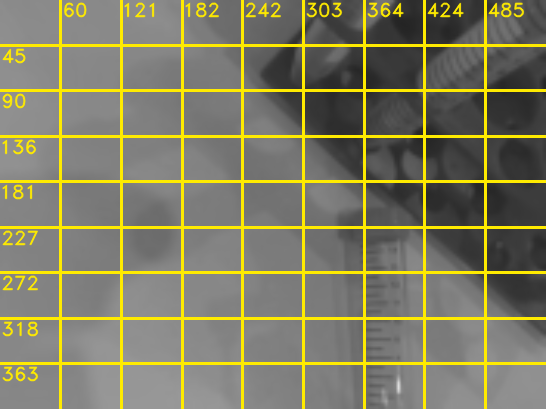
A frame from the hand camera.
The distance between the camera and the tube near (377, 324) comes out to 0.196 meters.
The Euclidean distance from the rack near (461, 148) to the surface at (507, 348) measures 0.101 meters.
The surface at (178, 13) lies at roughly 0.199 meters from the camera.
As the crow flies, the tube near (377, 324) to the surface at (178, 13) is 0.140 meters.
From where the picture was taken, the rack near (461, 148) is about 0.162 meters away.
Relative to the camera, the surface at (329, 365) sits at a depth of 0.187 meters.
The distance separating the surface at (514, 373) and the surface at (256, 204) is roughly 0.127 meters.
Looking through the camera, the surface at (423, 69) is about 0.159 meters away.
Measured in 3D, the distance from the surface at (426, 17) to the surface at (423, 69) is 0.074 meters.
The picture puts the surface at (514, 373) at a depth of 0.214 meters.
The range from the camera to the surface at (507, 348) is 0.215 meters.
